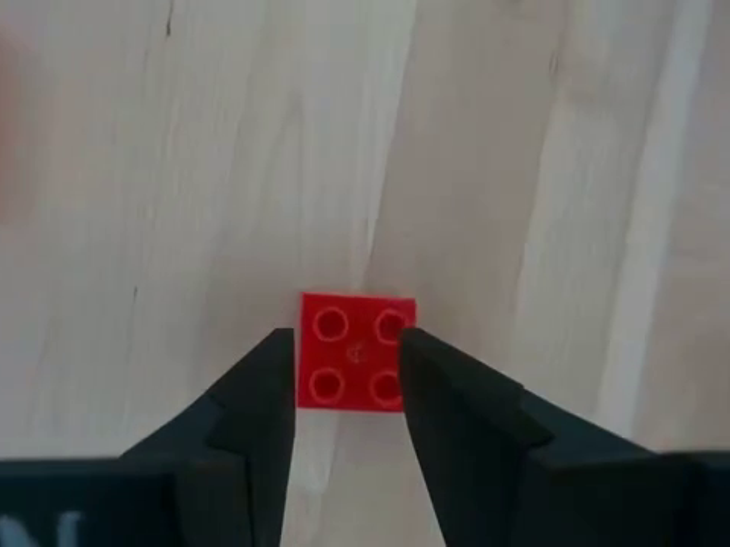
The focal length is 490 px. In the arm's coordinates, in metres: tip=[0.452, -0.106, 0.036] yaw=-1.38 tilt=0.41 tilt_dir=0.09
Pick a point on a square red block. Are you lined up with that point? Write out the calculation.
Square red block: at (355, 353)
Going straight down, the gripper lands at: (338, 347)
Gap right in the image ≈ 0.004 m
Gap up in the image ≈ -0.002 m
Image right, in the arm's axes = (cos(yaw), sin(yaw)) = (cos(-1.38), sin(-1.38)) = (0.190, -0.982)
Image up, in the arm's axes = (-sin(yaw), cos(yaw)) = (0.982, 0.190)
Move = gap right × image right + gap up × image up = 0.004 × (0.190, -0.982) + (-0.002) × (0.982, 0.190) = (-0.001, -0.004) m
Target = tip + move = (0.452, -0.106) + (-0.001, -0.004) = (0.451, -0.110) m
Distance to move = √((-0.001)² + (-0.004)²) = 0.004 m
Lined up (within 0.02 m)? 0.004 < 0.02, so yes
